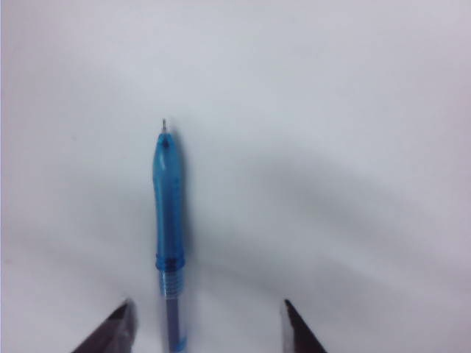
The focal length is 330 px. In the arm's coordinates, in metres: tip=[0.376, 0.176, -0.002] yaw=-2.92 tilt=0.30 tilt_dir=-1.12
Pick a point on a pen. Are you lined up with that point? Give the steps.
Pen: at (165, 169)
Spot straight below the gripper: (226, 242)
Gap right in the picture ≈ -0.019 m
Gap up in the picture ≈ 0.032 m
Picture right, in the arm's axes = (cos(yaw), sin(yaw)) = (cos(-2.92), sin(-2.92)) = (-0.976, -0.220)
Picture up, in the arm's axes = (-sin(yaw), cos(yaw)) = (0.220, -0.976)
Move = gap right * picture right + gap up * picture up = -0.019 * (-0.976, -0.220) + 0.032 * (0.220, -0.976) = (0.026, -0.027) m
New position = tip + move = (0.376, 0.176) + (0.026, -0.027) = (0.402, 0.149) m
Length of the move = sqrt(0.026^2 + (-0.027)^2) = 0.037 m
Lined up (within 0.02 m)? 0.037 >= 0.02, so no
